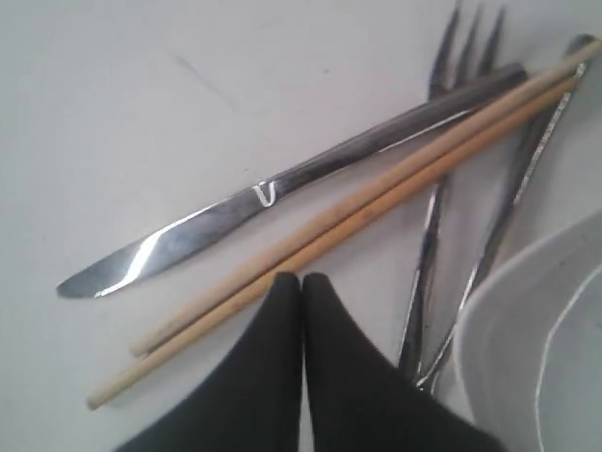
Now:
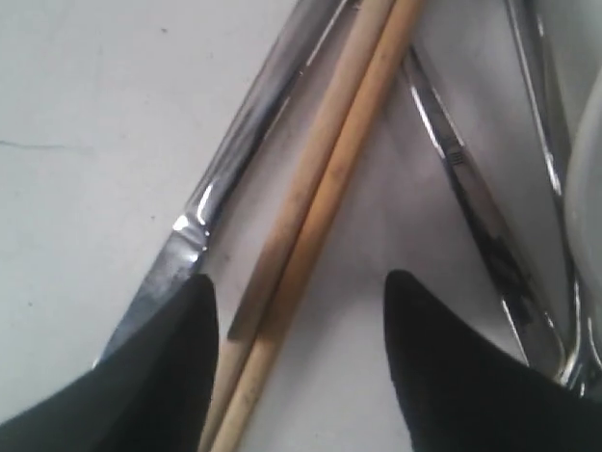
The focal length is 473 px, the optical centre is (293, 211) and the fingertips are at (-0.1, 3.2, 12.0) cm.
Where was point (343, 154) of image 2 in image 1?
[375, 207]
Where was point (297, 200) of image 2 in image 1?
[336, 214]
